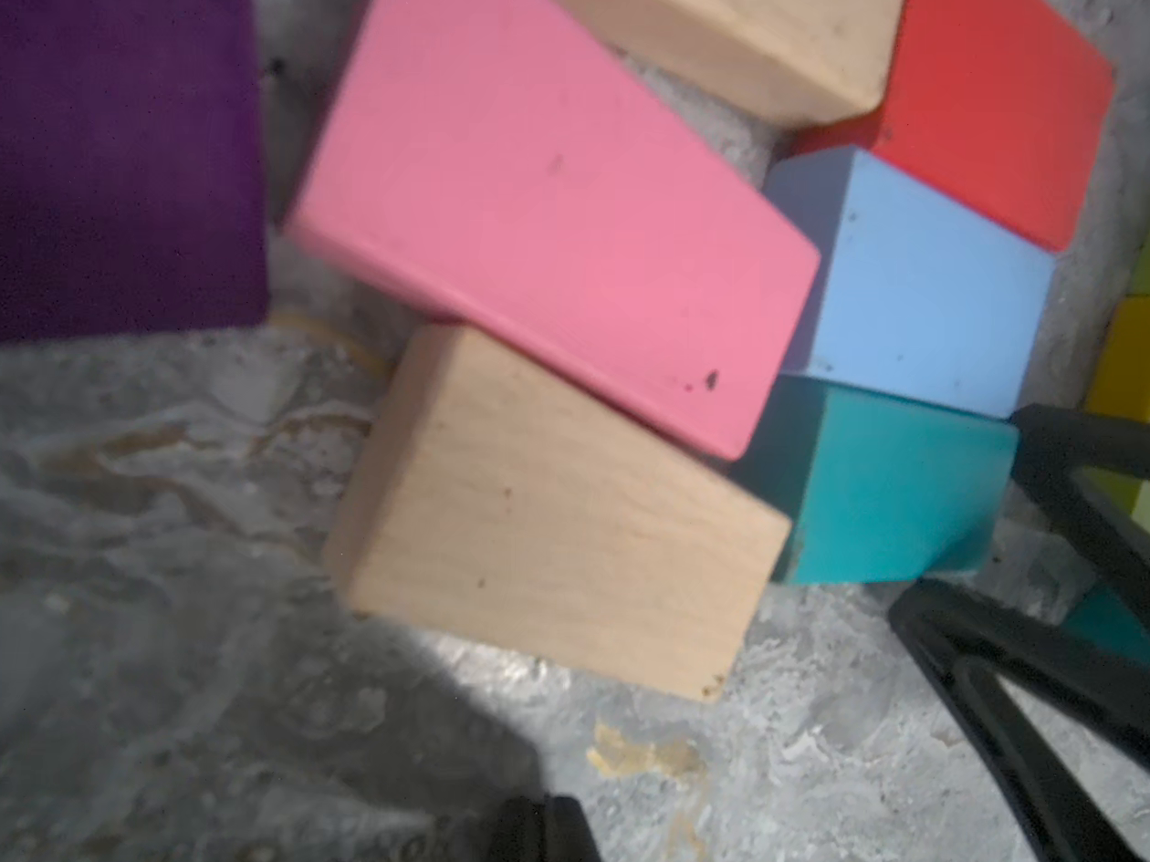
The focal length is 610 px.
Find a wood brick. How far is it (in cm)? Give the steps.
Pixel: (554, 516)
Endpoints: (509, 649), (610, 408)
Size in pixels = √((610 − 509)² + (649 − 408)²) = 261 px
Physical size ≈ 2.9 cm
Depth = focal length × physical size ÷ size in pixels = 610 × 2.9 ÷ 261 = 6.8 cm
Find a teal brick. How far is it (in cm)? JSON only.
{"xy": [887, 489], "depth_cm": 10.1}
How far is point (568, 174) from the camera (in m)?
0.063
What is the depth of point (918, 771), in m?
0.160
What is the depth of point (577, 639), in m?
0.077
